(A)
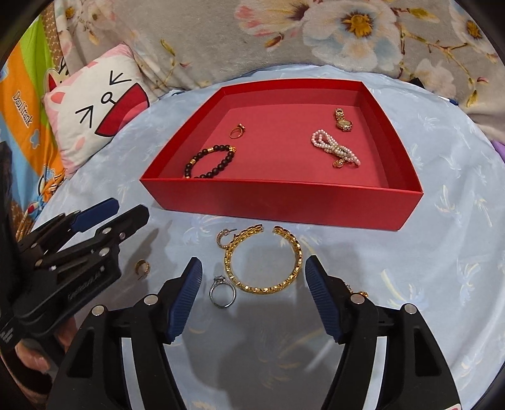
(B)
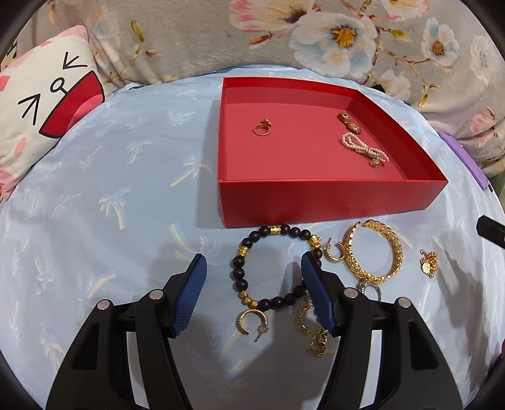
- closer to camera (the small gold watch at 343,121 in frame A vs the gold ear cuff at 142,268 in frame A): gold ear cuff
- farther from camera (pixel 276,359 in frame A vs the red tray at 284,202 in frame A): red tray at 284,202 in frame A
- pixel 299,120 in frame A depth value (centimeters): 25.7
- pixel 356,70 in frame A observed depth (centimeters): 31.7
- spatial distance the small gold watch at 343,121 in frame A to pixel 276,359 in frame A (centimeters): 27.9
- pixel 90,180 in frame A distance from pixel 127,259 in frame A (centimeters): 28.4
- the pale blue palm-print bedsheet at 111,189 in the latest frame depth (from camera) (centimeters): 16.4
